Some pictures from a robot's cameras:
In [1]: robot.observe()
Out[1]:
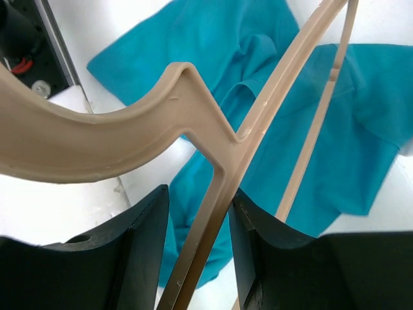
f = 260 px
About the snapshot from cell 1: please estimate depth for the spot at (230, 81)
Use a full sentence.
Along the camera's viewing axis, the spot at (230, 81) is 31.1 cm out.
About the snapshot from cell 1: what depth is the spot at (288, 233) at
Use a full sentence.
The distance between the camera and the spot at (288, 233) comes out to 7.8 cm.
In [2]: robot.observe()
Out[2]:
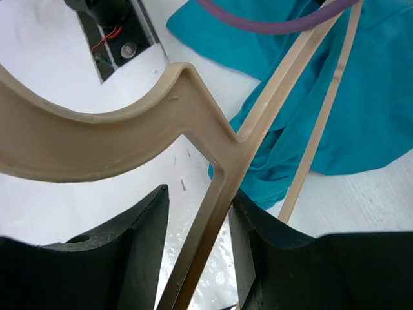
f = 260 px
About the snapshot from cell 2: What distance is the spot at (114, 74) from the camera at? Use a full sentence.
The distance between the camera and the spot at (114, 74) comes out to 44.7 cm.
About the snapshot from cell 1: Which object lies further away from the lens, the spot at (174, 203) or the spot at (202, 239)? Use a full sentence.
Given the spot at (174, 203) and the spot at (202, 239), the farther one from the lens is the spot at (174, 203).
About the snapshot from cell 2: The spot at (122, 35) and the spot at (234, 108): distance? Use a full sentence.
The actual distance between the spot at (122, 35) and the spot at (234, 108) is close to 25.2 cm.
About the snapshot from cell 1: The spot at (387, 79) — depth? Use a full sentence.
The range from the camera to the spot at (387, 79) is 29.3 cm.
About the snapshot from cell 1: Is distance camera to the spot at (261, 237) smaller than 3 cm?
no
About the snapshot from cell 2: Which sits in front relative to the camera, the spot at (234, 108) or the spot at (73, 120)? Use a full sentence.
Of the spot at (234, 108) and the spot at (73, 120), nearest the camera position is the spot at (73, 120).
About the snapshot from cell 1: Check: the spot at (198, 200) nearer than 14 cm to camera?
no
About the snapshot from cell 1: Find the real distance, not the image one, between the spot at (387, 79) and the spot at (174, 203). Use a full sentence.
Between the spot at (387, 79) and the spot at (174, 203), the distance is 29.0 cm.
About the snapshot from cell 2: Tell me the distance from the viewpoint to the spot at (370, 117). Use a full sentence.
Looking through the camera, the spot at (370, 117) is about 27.9 cm away.
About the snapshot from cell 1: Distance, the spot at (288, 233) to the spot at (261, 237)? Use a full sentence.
The direct distance between the spot at (288, 233) and the spot at (261, 237) works out to 1.1 cm.
